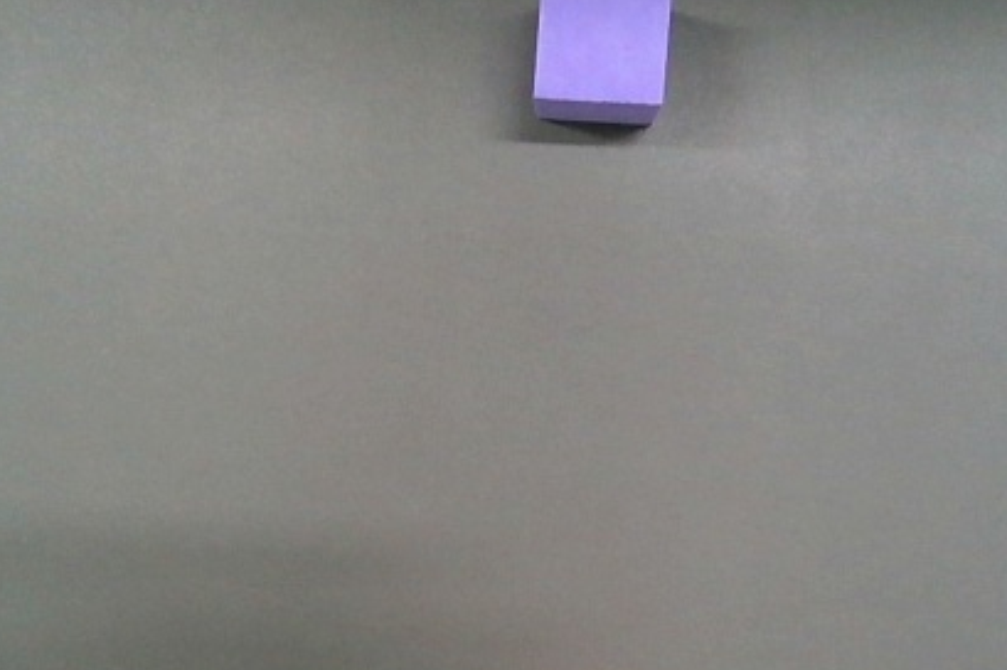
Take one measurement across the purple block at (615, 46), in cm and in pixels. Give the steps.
Real span ~ 6.2 cm
Edges: (536, 42), (667, 49)
Apparent span = sqrt((667 - 536)**2 + (49 - 42)**2) = 131 px
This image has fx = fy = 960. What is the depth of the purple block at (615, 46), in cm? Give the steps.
Depth = focal length * real span / apparent span = 960 * 6.2 / 131 = 45.4 cm
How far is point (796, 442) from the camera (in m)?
0.522
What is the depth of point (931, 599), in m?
0.529
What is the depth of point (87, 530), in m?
0.559
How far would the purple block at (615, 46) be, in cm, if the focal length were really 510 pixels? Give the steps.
Depth = focal length * real span / apparent span = 510 * 6.2 / 131 = 24.1 cm
